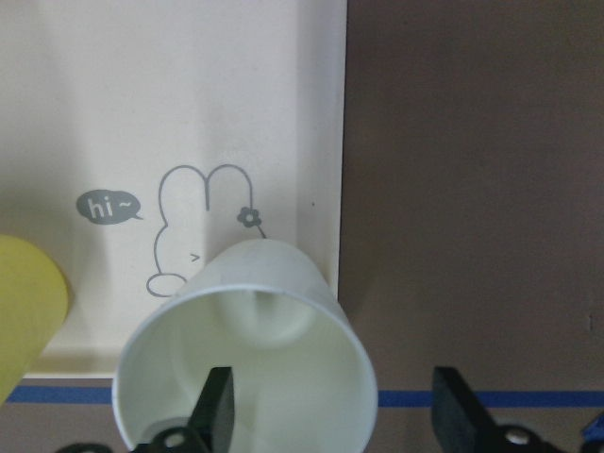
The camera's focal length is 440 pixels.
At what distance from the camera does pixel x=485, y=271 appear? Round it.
0.21 metres.
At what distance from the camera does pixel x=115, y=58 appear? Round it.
0.18 metres.
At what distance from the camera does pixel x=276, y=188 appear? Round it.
0.20 metres.
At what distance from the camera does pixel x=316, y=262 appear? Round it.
0.20 metres.
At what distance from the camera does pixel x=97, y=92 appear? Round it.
0.18 metres.
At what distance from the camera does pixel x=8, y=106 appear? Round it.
0.18 metres.
